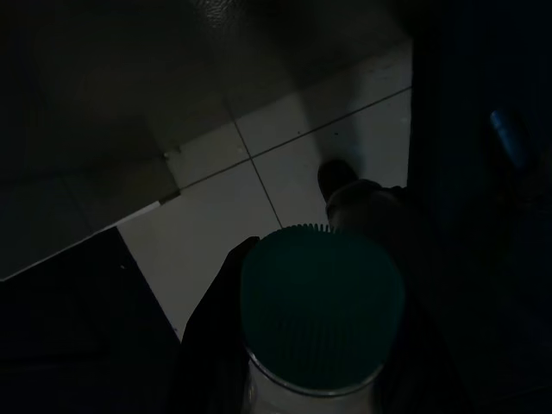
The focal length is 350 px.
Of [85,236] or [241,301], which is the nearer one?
[241,301]

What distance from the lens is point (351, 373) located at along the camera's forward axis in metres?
0.062

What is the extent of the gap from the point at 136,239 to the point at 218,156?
24.4 centimetres

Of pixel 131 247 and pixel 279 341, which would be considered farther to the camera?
pixel 131 247

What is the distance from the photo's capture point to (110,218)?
1.447 feet

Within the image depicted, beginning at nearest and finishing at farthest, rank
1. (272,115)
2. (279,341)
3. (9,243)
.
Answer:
1. (279,341)
2. (9,243)
3. (272,115)

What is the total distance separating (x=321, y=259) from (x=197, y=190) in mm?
622

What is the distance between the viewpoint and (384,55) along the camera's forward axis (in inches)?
23.23

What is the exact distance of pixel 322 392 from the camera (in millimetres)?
61

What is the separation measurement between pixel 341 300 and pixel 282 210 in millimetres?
603

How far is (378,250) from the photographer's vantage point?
0.248 feet

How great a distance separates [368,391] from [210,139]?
0.618 metres

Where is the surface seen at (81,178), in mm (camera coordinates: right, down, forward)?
(-241, -33, 415)

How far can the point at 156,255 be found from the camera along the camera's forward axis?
27.96 inches

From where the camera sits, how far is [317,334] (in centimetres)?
6.5

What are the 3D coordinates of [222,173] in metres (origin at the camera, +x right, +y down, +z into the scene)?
(-0.112, -0.060, 0.660)

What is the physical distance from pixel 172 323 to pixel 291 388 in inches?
30.02

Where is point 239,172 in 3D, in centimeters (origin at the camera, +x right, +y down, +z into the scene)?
(-8.0, -6.3, 65.7)

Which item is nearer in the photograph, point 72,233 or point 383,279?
point 383,279

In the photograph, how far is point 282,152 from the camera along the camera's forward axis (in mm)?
644

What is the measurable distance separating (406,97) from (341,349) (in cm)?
62.0

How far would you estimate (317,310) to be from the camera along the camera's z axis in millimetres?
67

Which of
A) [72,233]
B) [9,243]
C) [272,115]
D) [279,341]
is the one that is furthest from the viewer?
[272,115]
